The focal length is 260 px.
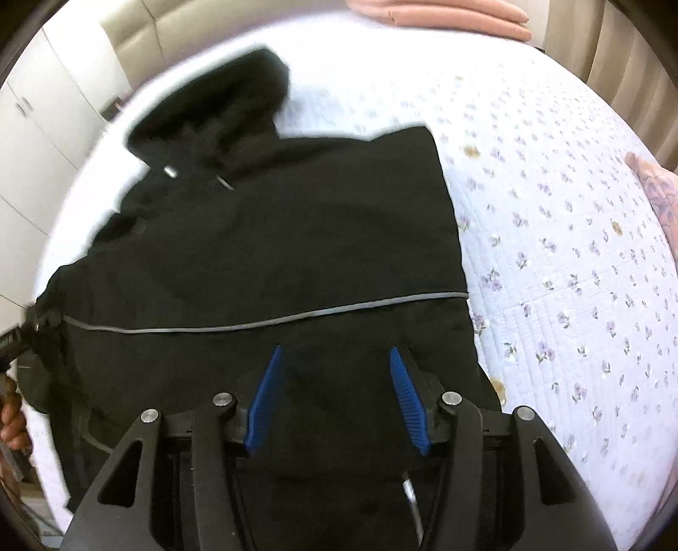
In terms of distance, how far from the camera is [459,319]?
13.4cm

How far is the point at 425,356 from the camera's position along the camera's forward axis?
129mm

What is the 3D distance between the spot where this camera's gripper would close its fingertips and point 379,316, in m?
0.031

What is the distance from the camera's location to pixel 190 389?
13.6cm

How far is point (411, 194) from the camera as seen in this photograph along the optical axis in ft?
0.543

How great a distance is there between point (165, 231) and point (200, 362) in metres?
0.122

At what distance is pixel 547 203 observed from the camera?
18.8 centimetres

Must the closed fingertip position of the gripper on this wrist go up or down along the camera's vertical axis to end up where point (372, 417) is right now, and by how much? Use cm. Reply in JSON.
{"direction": "down", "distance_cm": 3.4}

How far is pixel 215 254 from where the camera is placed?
169 millimetres

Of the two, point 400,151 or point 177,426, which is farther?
point 400,151

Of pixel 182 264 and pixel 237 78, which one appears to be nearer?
pixel 182 264

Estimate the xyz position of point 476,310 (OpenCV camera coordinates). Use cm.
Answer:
(9.9, 2.0, 16.6)

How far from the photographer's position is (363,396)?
126 millimetres

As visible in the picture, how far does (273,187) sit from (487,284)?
0.178 metres

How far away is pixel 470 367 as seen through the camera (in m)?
0.124

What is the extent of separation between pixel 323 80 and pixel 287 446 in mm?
467

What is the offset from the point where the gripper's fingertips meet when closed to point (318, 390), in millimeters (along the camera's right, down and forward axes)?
(-11, 22, 2)

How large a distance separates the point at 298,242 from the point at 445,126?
231 mm

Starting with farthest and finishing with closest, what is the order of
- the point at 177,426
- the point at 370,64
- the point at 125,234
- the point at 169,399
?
the point at 370,64, the point at 125,234, the point at 169,399, the point at 177,426

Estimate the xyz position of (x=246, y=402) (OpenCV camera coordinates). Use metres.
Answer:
(-0.030, 0.039, 0.075)

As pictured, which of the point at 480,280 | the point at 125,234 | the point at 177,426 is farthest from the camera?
the point at 125,234

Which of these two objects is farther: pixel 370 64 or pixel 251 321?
pixel 370 64

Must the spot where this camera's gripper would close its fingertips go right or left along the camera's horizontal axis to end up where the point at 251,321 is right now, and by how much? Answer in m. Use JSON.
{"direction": "left", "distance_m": 0.053}

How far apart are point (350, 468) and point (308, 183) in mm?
187

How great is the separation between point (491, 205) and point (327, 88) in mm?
296

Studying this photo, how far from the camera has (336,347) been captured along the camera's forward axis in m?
0.139

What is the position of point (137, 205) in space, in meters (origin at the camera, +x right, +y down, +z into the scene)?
(-0.235, -0.091, 0.230)
